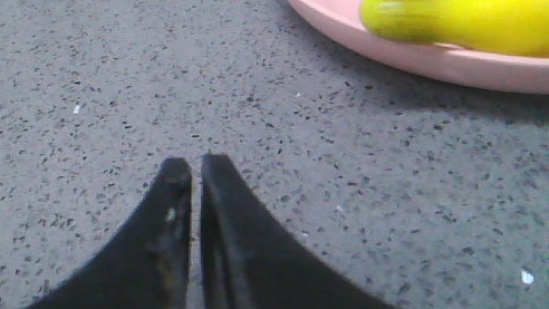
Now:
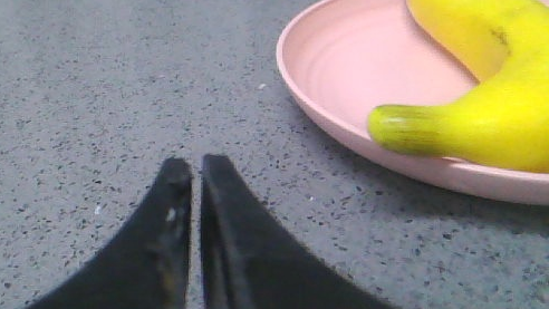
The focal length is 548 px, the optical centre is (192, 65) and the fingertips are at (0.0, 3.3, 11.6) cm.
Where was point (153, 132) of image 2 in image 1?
[135, 34]
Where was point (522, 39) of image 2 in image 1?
out of view
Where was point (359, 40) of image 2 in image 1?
out of view
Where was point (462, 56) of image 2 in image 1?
out of view
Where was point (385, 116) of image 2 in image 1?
[379, 0]
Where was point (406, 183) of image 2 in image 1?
[398, 77]
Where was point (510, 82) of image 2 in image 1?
out of view
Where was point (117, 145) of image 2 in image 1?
[97, 47]
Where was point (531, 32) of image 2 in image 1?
out of view
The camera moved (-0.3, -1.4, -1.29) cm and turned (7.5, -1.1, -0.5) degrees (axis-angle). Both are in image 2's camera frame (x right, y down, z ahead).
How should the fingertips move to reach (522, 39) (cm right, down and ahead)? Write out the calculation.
Same point in image 1: out of view, so can't triangulate
Depth ~ 22.4 cm
Right of the camera ~ 13.3 cm
Down from the camera ~ -1.1 cm
From the fingertips = (right, down, depth) - fingertips = (13.3, -1.1, 22.4) - (0.0, 3.3, 11.6) = (13.3, -4.4, 10.8) cm
Would closing now pinch that exact spot? no
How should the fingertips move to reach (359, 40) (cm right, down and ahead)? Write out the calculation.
Same point in image 1: out of view, so can't triangulate
Depth ~ 32.8 cm
Right of the camera = (x - centre x) * depth / focal length = (359 - 192) * 32.8 / 548 = 10.0 cm
Down from the camera = (y - centre y) * depth / focal length = (40 - 65) * 32.8 / 548 = -1.5 cm
From the fingertips = (right, down, depth) - fingertips = (10.0, -1.5, 32.8) - (0.0, 3.3, 11.6) = (10.0, -4.8, 21.2) cm
Would closing now pinch that exact spot? no
